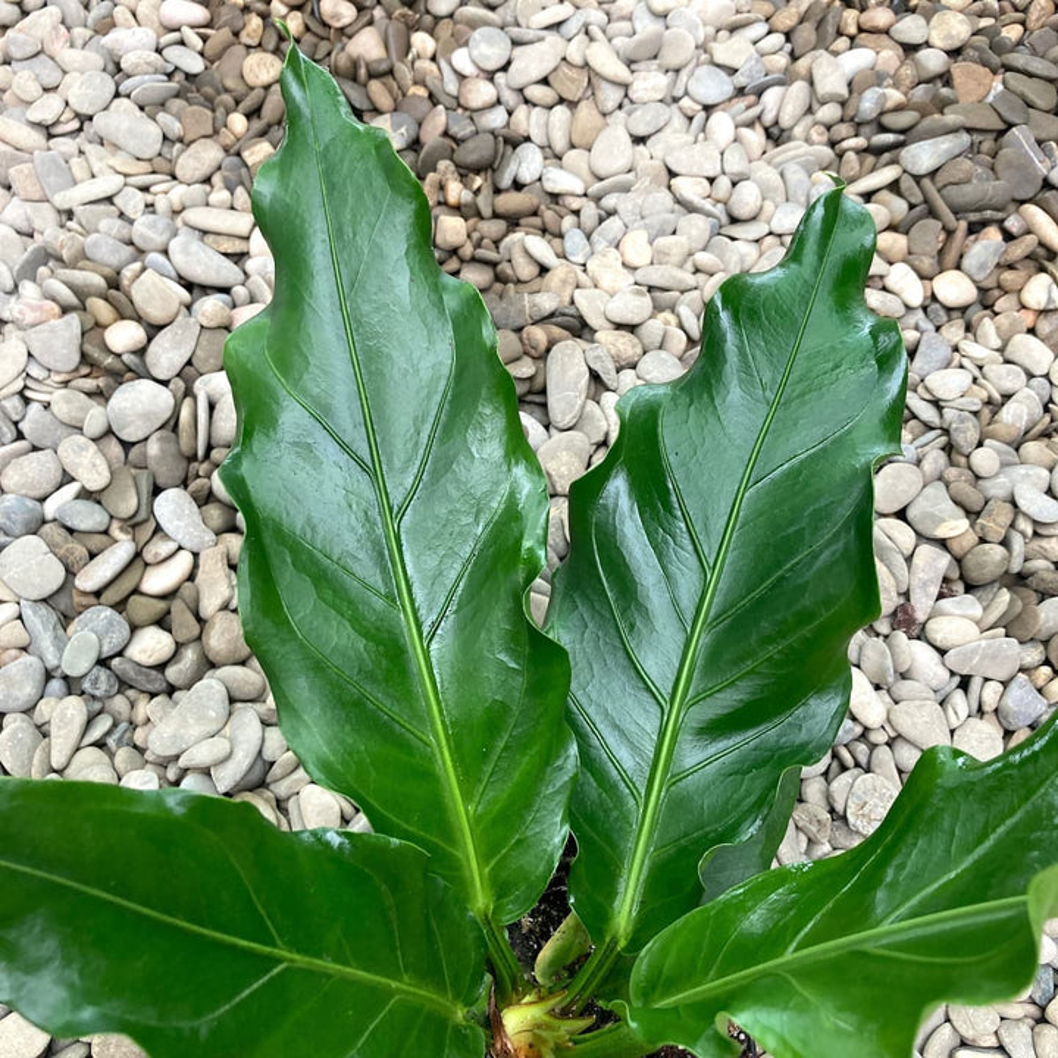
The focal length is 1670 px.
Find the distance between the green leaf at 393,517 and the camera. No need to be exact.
About 564 millimetres from the camera.
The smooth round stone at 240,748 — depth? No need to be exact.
Close to 731 millimetres.
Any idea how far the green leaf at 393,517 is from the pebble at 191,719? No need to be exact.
It comes to 217 millimetres.
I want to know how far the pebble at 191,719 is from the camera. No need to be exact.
Looks like 735 millimetres.
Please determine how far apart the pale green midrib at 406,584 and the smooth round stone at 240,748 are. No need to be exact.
I'd say 202 millimetres.
